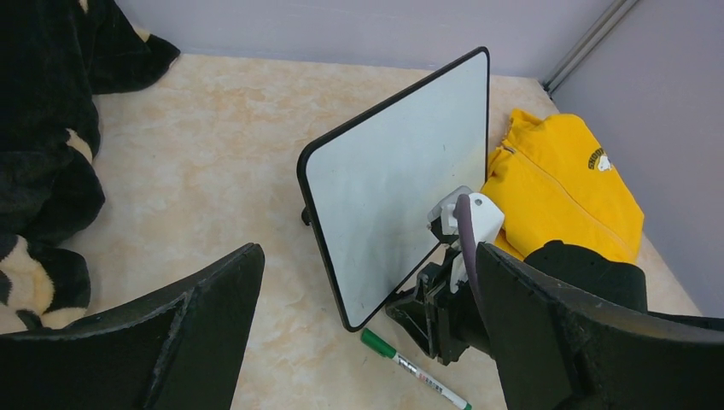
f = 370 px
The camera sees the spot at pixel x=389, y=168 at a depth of 13.8 inches.
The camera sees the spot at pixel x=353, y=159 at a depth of 12.3 inches.
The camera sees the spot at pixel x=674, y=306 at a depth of 23.3 inches.
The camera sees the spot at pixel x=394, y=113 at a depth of 13.1 inches.
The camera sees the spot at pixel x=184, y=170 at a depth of 17.4 inches.
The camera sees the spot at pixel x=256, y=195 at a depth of 17.9 inches.
